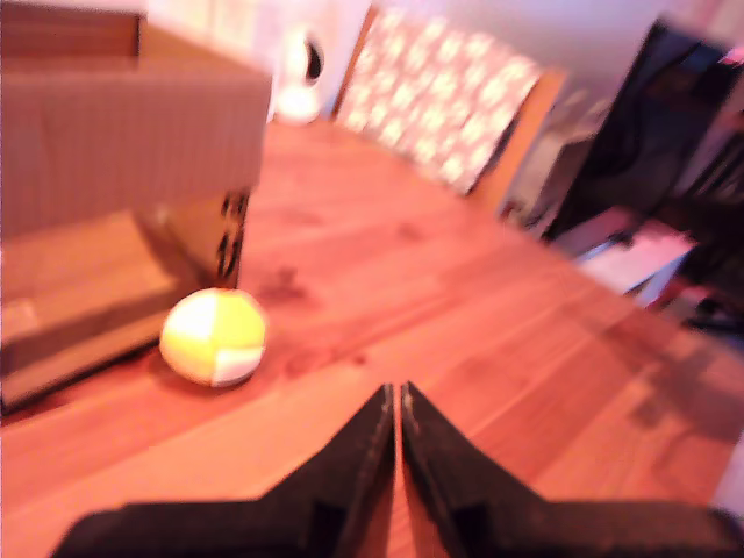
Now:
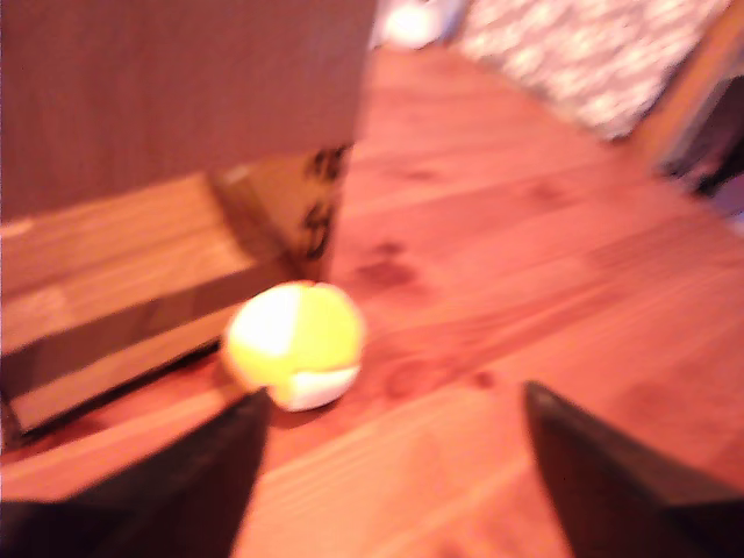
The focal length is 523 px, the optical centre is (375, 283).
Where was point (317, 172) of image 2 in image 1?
[225, 210]
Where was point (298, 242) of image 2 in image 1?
[212, 264]
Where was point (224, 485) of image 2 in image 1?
on the gripper
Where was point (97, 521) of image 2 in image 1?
on the gripper
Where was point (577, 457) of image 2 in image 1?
on the gripper
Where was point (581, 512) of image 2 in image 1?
on the gripper
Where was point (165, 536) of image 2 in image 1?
on the gripper
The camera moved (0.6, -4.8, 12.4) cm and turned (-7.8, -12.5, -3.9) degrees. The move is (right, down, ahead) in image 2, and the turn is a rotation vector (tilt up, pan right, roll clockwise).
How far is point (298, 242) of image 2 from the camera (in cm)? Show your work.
In image 1: (212, 264)
Lens distortion: small
Corrected for the turn = (212, 264) rotated by (7.8, 12.5, 3.9) degrees = (334, 187)
Shift in y = 187 − 242 = -55 px
Pixels from centre = 187 − 283 = -96 px
Depth = (focal length × move down − pixels from centre × move ahead) ÷ shift = (523 × (-4.8) − (-96) × 12.4) ÷ (-55) = (-2510.4 − (-1190.4)) ÷ (-55) = -1320 ÷ (-55) = 24.0 cm
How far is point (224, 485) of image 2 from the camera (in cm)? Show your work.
In image 1: it moves with the camera, so can't triangulate
Depth ≈ 10.1 cm
